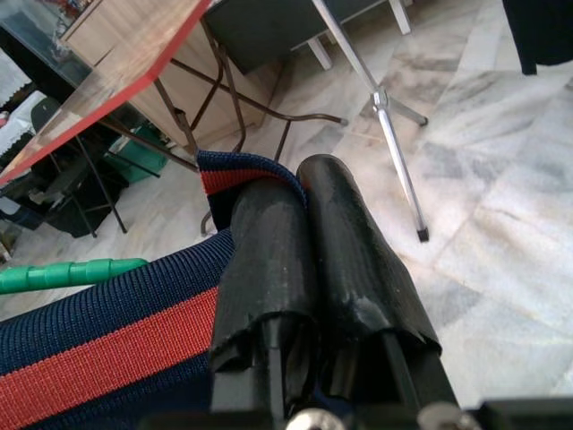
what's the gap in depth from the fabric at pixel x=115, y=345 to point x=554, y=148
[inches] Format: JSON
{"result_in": 30.3}
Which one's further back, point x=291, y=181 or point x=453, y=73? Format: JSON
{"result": "point x=453, y=73"}
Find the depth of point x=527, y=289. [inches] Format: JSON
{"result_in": 28.4}
